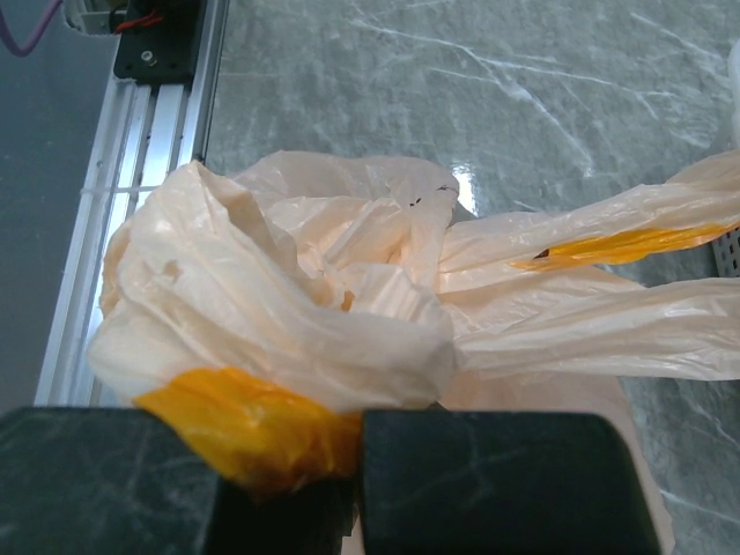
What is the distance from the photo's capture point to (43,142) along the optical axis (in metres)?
0.39

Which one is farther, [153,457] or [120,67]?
[120,67]

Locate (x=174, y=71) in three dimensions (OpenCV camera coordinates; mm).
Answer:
(-179, -178, 394)

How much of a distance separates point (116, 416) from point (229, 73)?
16.89 inches

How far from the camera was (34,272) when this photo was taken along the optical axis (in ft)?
1.16

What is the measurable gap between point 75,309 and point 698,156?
1.614 ft

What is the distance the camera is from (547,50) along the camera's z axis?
388 mm

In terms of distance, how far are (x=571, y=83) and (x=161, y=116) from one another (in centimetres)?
35.0

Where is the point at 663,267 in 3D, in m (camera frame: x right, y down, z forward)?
(0.205, -0.005, 0.325)

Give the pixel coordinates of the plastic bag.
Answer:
(244, 422)

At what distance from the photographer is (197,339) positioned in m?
0.06

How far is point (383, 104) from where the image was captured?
0.38m

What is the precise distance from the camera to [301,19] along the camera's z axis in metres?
0.42

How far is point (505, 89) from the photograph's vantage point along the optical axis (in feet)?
1.24

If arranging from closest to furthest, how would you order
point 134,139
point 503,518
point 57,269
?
point 503,518, point 57,269, point 134,139

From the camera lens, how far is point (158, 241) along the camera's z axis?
62 mm

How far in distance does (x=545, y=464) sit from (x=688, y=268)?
14.15 inches

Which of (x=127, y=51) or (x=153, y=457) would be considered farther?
(x=127, y=51)
